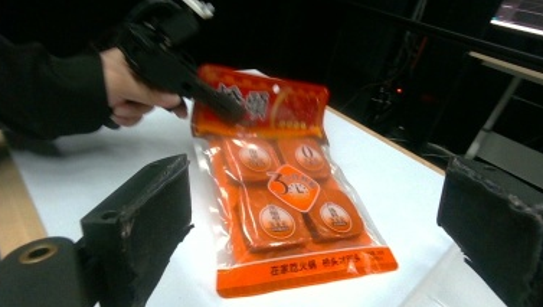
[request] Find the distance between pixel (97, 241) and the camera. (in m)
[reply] ~0.064 metres
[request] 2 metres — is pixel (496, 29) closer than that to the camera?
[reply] Yes
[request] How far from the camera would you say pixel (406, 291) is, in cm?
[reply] ~28.6 centimetres
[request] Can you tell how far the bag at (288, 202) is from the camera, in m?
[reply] ~0.315 metres
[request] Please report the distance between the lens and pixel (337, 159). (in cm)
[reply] ~47.8 centimetres
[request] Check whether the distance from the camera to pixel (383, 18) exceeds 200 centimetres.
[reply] No
